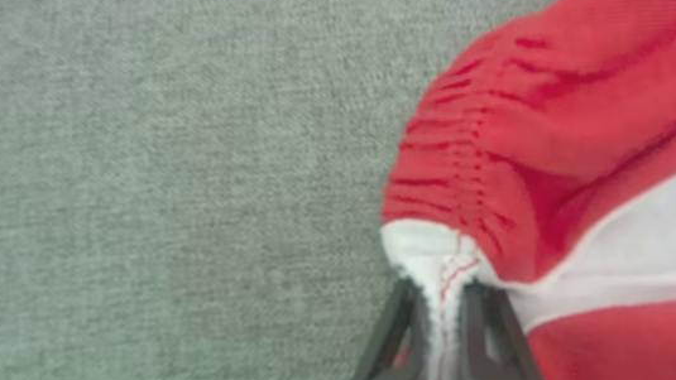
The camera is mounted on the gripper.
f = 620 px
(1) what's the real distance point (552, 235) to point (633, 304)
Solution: ~18 mm
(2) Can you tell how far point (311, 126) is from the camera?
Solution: Estimated at 119 mm.
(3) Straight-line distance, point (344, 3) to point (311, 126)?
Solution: I'd say 29 mm.
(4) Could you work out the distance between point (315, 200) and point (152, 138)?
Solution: Around 33 mm.
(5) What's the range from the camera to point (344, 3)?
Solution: Its depth is about 131 mm.
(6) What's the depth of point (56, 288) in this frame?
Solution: Approximately 111 mm.
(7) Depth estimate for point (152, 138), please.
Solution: Roughly 122 mm from the viewpoint.
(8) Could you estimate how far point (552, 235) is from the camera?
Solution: I'd estimate 101 mm.
